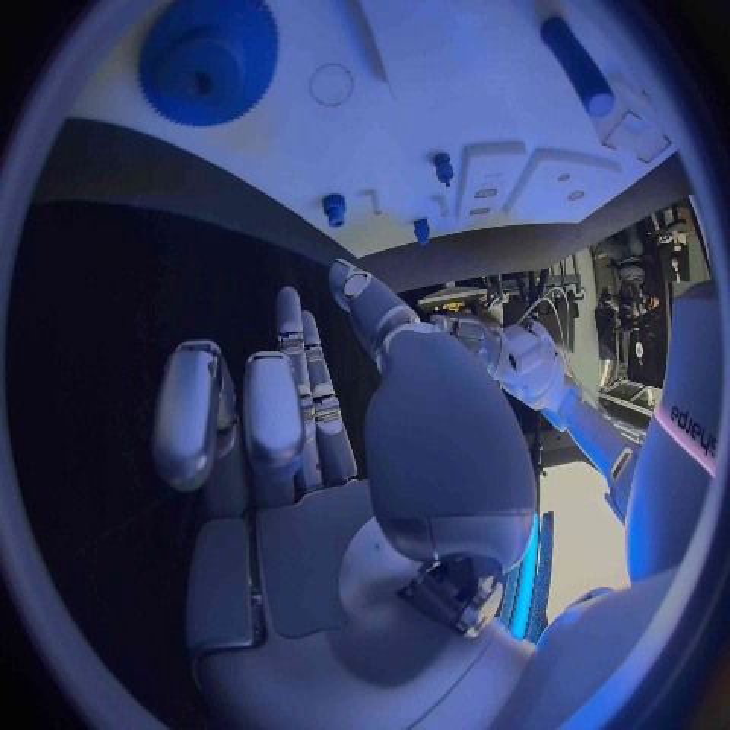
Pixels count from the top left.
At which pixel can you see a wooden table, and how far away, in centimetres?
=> I can't see the wooden table here.
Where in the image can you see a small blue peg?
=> x=335, y=207
